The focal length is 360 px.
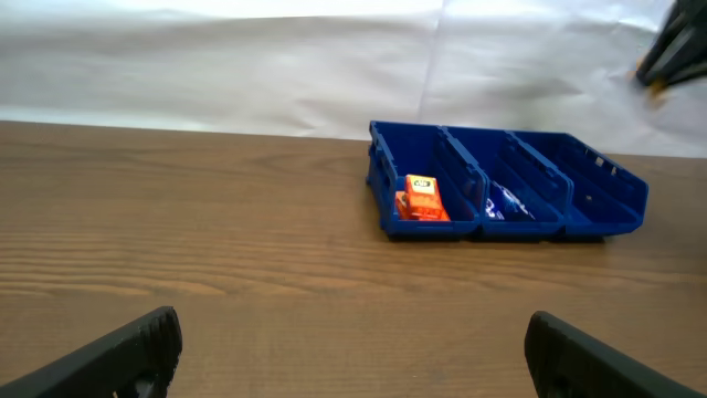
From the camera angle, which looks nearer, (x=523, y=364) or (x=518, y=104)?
(x=523, y=364)

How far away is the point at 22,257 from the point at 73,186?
126 mm

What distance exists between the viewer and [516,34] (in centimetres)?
55.0

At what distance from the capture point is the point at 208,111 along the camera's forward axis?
22.75 inches

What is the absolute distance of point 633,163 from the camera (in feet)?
2.163

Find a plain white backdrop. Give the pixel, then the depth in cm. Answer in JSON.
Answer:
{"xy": [221, 55], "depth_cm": 53.4}

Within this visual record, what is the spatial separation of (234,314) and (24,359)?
140 mm

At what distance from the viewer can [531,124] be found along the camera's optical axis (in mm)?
638

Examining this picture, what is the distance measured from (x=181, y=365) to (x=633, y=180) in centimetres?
49.3

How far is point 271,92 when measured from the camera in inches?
22.40

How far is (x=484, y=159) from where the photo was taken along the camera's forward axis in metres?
0.519

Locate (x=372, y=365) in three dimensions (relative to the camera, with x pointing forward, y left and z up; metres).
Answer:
(0.268, -0.020, -0.124)

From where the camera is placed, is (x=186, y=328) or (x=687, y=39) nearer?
(x=186, y=328)

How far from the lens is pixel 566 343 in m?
0.077

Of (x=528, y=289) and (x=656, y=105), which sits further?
(x=656, y=105)

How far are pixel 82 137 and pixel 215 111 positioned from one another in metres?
0.197

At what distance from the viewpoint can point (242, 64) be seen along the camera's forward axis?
54.3 centimetres

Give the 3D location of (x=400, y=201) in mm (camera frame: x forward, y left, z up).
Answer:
(399, -61, -2)
